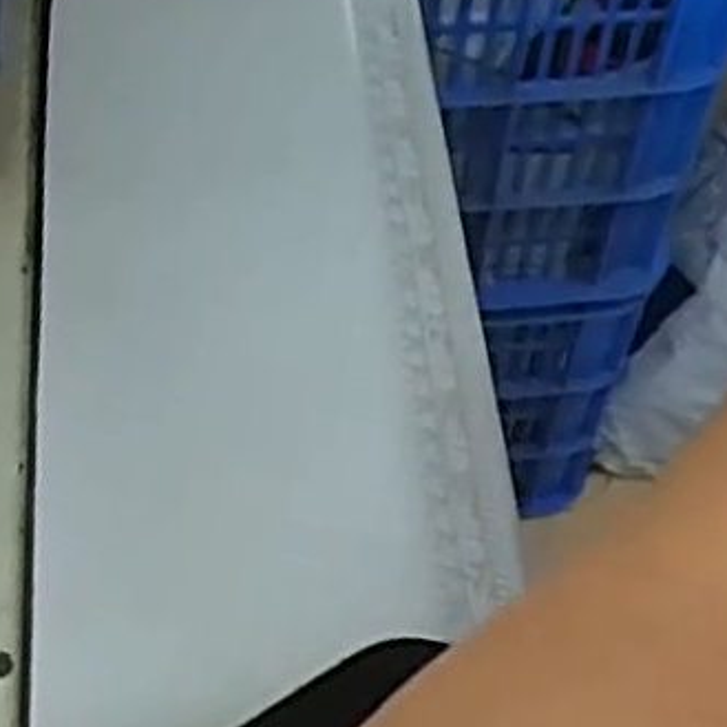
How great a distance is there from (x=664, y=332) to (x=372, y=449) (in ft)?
2.663

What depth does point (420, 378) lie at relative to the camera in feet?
1.225

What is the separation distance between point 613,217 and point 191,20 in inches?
19.21

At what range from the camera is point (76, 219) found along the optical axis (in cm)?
38.5

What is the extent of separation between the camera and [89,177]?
0.393 metres

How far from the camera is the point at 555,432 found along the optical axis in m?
1.063

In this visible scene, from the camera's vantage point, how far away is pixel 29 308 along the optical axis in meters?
0.371

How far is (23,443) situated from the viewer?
0.348m

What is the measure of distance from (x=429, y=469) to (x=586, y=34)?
46.5 centimetres

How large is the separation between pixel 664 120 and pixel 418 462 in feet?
1.670

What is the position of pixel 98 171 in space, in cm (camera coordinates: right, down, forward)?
(-7.5, -5.4, 39.5)

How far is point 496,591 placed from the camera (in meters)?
0.344

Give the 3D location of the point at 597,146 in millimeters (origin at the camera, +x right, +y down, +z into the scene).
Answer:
(134, -124, 823)

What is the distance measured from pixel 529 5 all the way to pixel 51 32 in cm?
36.3

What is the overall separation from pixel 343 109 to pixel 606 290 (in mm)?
518

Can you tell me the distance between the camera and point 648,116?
2.653 feet

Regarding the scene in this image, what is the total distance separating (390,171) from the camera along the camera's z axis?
0.414 m

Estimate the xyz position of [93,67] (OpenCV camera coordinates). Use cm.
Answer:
(-8.1, -8.8, 41.8)
